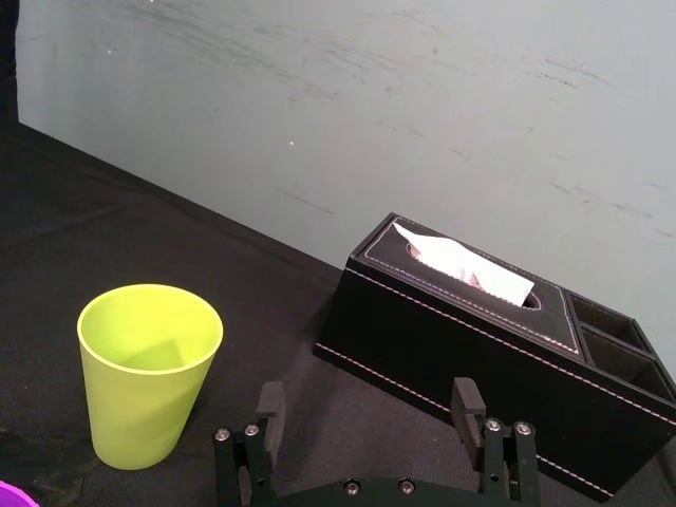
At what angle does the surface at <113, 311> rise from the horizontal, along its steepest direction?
about 82°
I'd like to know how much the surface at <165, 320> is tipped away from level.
about 83°
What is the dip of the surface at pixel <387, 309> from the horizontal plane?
about 90°
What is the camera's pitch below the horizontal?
about 26°
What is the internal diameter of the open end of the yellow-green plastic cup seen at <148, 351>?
about 58 mm
